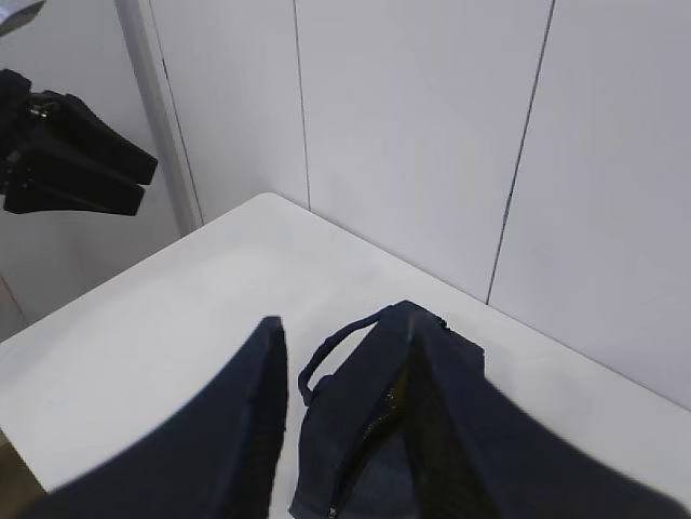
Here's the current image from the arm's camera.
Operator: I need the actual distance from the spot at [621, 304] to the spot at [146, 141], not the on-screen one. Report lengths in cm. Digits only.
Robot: 106.0
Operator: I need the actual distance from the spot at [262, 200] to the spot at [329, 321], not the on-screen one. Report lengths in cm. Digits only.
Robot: 38.7
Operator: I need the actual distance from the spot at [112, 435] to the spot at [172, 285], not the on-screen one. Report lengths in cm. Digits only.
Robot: 28.5
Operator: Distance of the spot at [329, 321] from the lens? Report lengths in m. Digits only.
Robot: 0.846
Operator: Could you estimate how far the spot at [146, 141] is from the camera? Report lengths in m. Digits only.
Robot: 1.265
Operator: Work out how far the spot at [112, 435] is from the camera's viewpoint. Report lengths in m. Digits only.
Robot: 0.683
